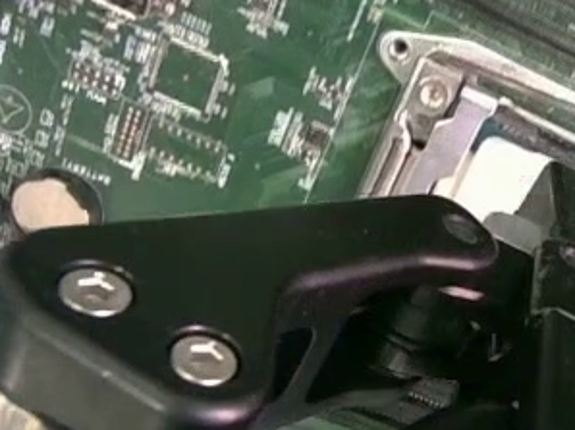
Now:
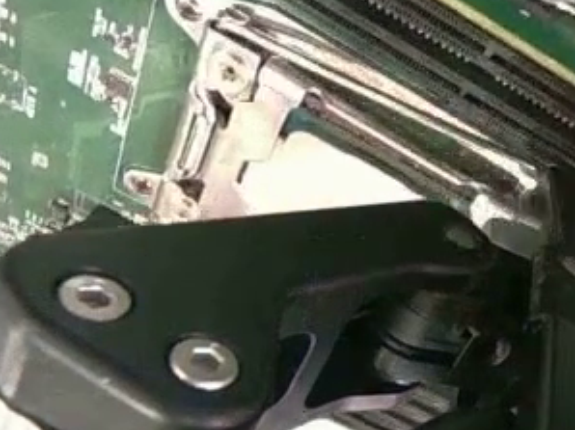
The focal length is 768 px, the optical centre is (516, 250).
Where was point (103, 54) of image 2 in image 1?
[308, 110]
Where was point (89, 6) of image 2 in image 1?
[305, 66]
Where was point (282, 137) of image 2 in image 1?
[473, 148]
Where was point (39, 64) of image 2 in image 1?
[244, 130]
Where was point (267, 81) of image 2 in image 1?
[466, 97]
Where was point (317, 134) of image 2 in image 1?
[506, 138]
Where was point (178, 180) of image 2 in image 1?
hidden
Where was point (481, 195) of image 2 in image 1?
out of view
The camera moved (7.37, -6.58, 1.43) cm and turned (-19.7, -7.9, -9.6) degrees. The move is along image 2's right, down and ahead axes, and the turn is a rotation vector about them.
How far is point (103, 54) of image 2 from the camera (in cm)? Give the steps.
Same point in image 1: (308, 110)
Lens distortion: small
Without the rotation = (308, 110) rotated by (19.7, 7.9, 9.6) degrees = (451, -214)
Shift in x = 451 - 103 = 348 px
Pixels from centre = 451 - 516 = -65 px
Depth = (focal length * move right - pixels from centre * move ahead) / shift = (768 * 7.37 - (-65) * 1.43) / 348 = (5660.16 - (-92.95)) / 348 = 5753.11 / 348 = 16.5 cm
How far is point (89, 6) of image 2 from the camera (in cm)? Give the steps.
Same point in image 1: (305, 66)
Lens distortion: small
Without the rotation = (305, 66) rotated by (19.7, 7.9, 9.6) degrees = (453, -271)
Shift in x = 453 - 89 = 364 px
Pixels from centre = 453 - 516 = -63 px
Depth = (focal length * move right - pixels from centre * move ahead) / shift = (768 * 7.37 - (-63) * 1.43) / 364 = (5660.16 - (-90.09)) / 364 = 5750.25 / 364 = 15.8 cm
